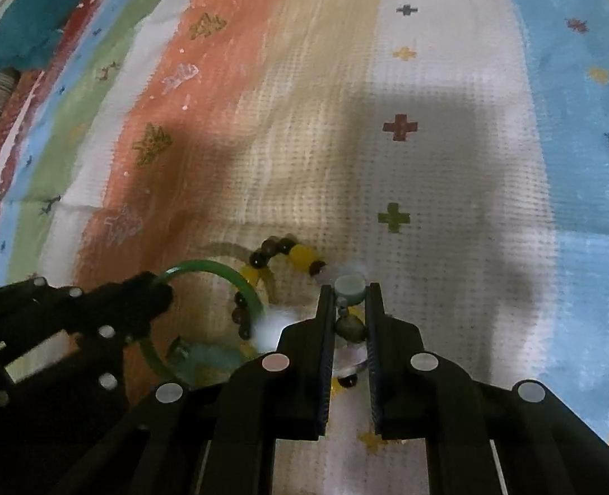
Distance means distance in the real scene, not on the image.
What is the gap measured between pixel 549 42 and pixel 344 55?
153 mm

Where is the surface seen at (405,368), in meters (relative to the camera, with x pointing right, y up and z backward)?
(0.023, -0.029, -0.074)

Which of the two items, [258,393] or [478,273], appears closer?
[258,393]

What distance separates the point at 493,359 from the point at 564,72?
18.9 centimetres

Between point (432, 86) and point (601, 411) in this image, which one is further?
point (432, 86)

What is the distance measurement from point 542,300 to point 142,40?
0.435 meters

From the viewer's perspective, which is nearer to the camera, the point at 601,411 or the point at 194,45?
the point at 601,411

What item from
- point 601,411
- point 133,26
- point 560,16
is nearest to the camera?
point 601,411

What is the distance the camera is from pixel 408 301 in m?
0.160

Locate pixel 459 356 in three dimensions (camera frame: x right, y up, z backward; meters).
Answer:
(0.070, -0.053, -0.145)

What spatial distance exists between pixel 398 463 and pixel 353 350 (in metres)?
0.076

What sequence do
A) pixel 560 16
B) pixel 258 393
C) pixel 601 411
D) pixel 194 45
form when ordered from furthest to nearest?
1. pixel 194 45
2. pixel 560 16
3. pixel 601 411
4. pixel 258 393

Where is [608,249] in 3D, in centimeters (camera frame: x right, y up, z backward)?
(15.4, -0.5, -12.7)

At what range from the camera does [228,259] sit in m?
0.201

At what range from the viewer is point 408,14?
207 millimetres

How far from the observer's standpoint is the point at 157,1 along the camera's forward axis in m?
0.338

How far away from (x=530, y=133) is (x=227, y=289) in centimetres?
19.7

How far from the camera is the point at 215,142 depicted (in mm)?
228

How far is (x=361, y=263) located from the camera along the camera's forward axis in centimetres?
17.3

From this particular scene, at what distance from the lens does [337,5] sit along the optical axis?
23.2 centimetres

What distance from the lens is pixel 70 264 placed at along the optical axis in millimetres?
242

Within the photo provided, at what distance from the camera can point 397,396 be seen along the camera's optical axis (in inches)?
2.76

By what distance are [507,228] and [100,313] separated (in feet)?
0.669
